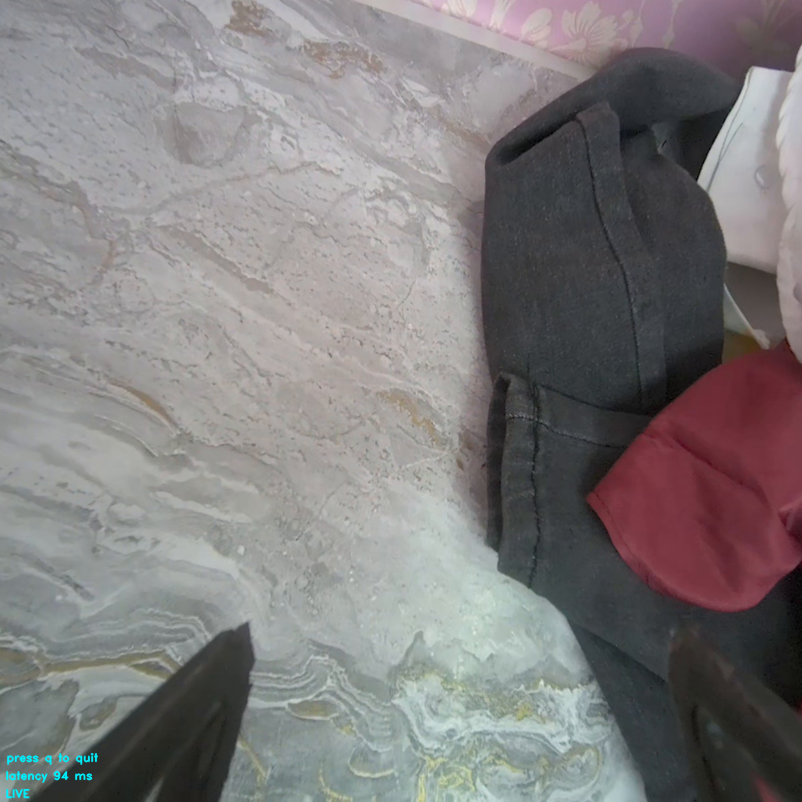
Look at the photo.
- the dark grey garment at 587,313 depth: 194 mm
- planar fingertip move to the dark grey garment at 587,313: Right 57 mm and up 30 mm
